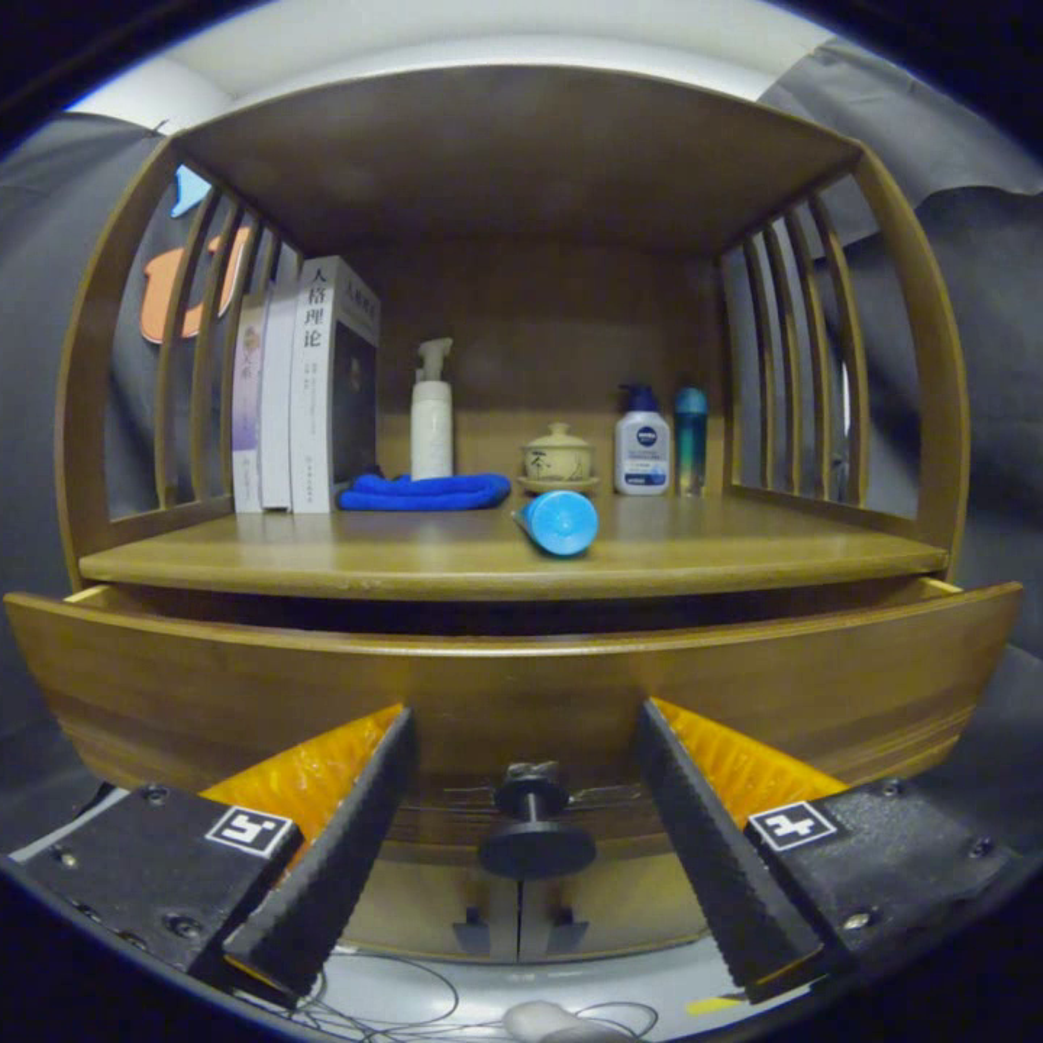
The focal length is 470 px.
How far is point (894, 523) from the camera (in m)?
0.25
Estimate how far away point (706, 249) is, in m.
0.45
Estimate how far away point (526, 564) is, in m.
0.21
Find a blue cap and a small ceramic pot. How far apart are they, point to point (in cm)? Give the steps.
Blue cap: pixel (561, 516), depth ≈ 21.8 cm
Small ceramic pot: pixel (561, 451), depth ≈ 45.3 cm
Difference across the image ≈ 8.3 cm
Depth difference = 45.3 - 21.8 = 23.5 cm
Straight-line distance = √(difference across the image² + depth difference²) = √(8.3² + 23.5²) = 24.9 cm
